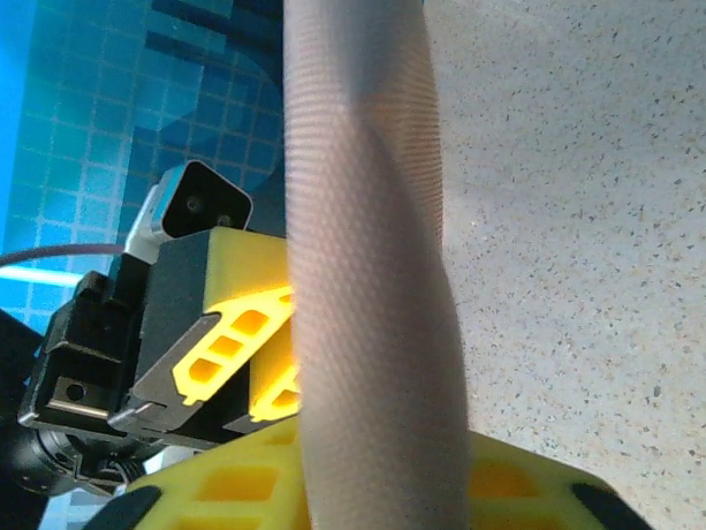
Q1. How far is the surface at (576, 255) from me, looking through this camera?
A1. Approx. 27.8 centimeters.

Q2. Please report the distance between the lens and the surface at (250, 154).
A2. Approx. 58.2 centimeters.

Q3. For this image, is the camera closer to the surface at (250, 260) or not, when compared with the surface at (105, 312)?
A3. Yes.

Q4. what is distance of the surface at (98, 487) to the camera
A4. Approx. 19.6 centimeters.

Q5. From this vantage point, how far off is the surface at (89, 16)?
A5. Approx. 50.0 centimeters.

